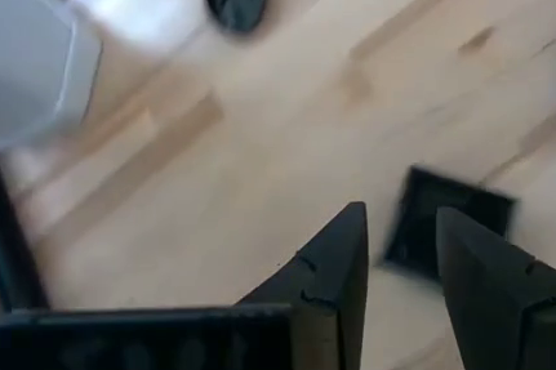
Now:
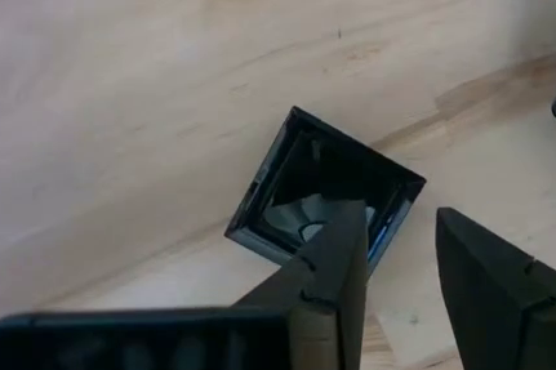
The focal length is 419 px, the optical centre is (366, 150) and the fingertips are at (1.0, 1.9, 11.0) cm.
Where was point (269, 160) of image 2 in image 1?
[401, 206]
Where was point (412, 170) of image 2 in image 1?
[511, 193]
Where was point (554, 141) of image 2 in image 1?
out of view
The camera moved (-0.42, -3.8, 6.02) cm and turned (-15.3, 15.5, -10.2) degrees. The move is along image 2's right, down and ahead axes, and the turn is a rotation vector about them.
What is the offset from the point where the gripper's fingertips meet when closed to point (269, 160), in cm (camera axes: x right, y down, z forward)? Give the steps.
In image 1: (401, 206)
Lens distortion: small
With the camera's turn undone = (401, 206) rotated by (15.3, -15.5, 10.2) degrees = (286, 88)
Parallax in y = 88 - 160 = -72 px
Pixels from centre = 88 - 150 = -62 px
Depth = (focal length * move down - pixels from centre * move ahead) / parallax = (419 * (-3.8) - (-62) * 6.02) / (-72) = (-1592.2 - (-373.24)) / (-72) = -1218.96 / (-72) = 16.9 cm
Right of the camera = (x - centre x) * depth / focal length = (269 - 366) * 16.9 / 419 = -3.9 cm
Down from the camera = (y - centre y) * depth / focal length = (160 - 150) * 16.9 / 419 = 0.4 cm
Offset = (right, down, depth) - fingertips = (-3.9, 0.4, 16.9) - (1.0, 1.9, 11.0) = (-4.9, -1.5, 5.9) cm
Between the fingers? no
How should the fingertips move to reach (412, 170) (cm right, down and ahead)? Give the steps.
In image 1: (511, 193)
Lens distortion: small
With the camera's turn undone = (511, 193) rotated by (15.3, -15.5, 10.2) degrees = (393, 95)
Parallax in y = 95 - 170 = -75 px
Pixels from centre = 95 - 150 = -55 px
Depth = (focal length * move down - pixels from centre * move ahead) / parallax = (419 * (-3.8) - (-55) * 6.02) / (-75) = (-1592.2 - (-331.1)) / (-75) = -1261.1 / (-75) = 16.8 cm
Right of the camera = (x - centre x) * depth / focal length = (412 - 366) * 16.8 / 419 = 1.8 cm
Down from the camera = (y - centre y) * depth / focal length = (170 - 150) * 16.8 / 419 = 0.8 cm
Offset = (right, down, depth) - fingertips = (1.8, 0.8, 16.8) - (1.0, 1.9, 11.0) = (0.8, -1.1, 5.8) cm
Between the fingers? no
